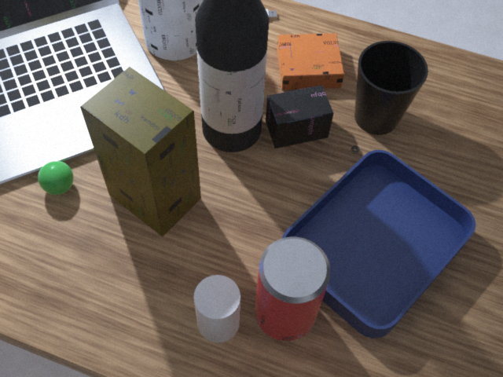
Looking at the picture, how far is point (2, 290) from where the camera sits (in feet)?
2.222

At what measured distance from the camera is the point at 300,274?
0.565m

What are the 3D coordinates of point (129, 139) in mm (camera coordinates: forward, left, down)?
(576, 113, -45)

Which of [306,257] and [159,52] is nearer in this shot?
[306,257]

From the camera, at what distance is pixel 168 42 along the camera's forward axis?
814 mm

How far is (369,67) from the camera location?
30.34 inches

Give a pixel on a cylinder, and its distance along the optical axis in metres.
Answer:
[218,308], 0.595 metres

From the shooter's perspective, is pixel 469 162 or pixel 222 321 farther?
pixel 469 162

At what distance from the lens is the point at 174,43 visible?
0.817 metres

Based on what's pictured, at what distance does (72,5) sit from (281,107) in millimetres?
345

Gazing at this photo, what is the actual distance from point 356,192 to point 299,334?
198 mm

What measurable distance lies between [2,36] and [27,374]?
2.565 feet

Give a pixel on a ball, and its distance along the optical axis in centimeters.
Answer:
[56,177], 70.9 centimeters

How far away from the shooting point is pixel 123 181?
664 mm

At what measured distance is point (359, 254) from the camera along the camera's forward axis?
70.8 cm

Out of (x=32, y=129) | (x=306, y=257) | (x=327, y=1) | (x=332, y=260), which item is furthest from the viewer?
(x=327, y=1)

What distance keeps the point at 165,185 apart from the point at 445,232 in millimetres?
330

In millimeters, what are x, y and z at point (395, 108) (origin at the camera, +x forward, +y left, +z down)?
(739, -171, -95)

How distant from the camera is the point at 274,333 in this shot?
63.9cm
